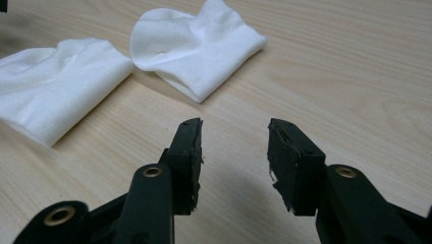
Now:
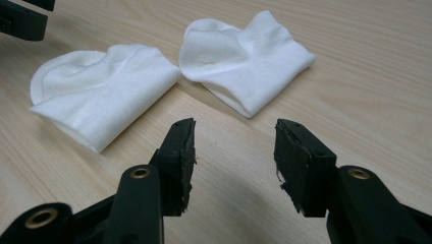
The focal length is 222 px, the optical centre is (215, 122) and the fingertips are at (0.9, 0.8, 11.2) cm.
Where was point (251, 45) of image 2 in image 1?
[202, 31]
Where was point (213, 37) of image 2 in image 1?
[162, 25]
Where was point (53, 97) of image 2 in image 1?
[0, 95]
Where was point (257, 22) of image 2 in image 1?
[207, 8]
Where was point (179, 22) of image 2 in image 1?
[138, 14]
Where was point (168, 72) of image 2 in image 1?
[119, 64]
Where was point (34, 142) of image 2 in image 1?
out of view
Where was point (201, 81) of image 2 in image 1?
[152, 70]
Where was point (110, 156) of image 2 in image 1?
[63, 149]
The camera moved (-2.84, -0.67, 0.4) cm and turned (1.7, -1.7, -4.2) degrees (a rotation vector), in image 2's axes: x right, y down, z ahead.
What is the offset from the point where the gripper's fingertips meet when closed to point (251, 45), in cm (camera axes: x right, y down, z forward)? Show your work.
Match in image 1: (202, 31)
Lens distortion: small
Corrected for the turn = (202, 31) rotated by (-1.7, 1.7, 4.2) degrees = (215, 38)
Parallax in x = 215 - 251 = -36 px
Pixels from centre = 215 - 215 = 0 px
Depth = (focal length × move right - pixels from centre × move ahead) / parallax = (222 × (-2.84) - 0 × 0.4) / (-36) = (-630.48 - 0) / (-36) = -630.48 / (-36) = 17.5 cm
Right of the camera = (x - centre x) × depth / focal length = (251 - 215) × 17.5 / 222 = 2.8 cm
Down from the camera = (y - centre y) × depth / focal length = (45 - 122) × 17.5 / 222 = -6.1 cm
Offset = (right, down, depth) - fingertips = (2.8, -6.1, 17.5) - (0.9, 0.8, 11.2) = (1.9, -6.9, 6.3) cm
Between the fingers? no
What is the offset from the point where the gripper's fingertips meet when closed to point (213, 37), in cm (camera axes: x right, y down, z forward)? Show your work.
Match in image 1: (162, 25)
Lens distortion: small
Corrected for the turn = (162, 25) rotated by (-1.7, 1.7, 4.2) degrees = (176, 30)
Parallax in x = 176 - 213 = -37 px
Pixels from centre = 176 - 215 = -39 px
Depth = (focal length × move right - pixels from centre × move ahead) / parallax = (222 × (-2.84) - (-39) × 0.4) / (-37) = (-630.48 - (-15.6)) / (-37) = -614.88 / (-37) = 16.6 cm
Right of the camera = (x - centre x) × depth / focal length = (213 - 215) × 16.6 / 222 = -0.1 cm
Down from the camera = (y - centre y) × depth / focal length = (37 - 122) × 16.6 / 222 = -6.4 cm
Offset = (right, down, depth) - fingertips = (-0.1, -6.4, 16.6) - (0.9, 0.8, 11.2) = (-1.0, -7.2, 5.4) cm
Between the fingers? no
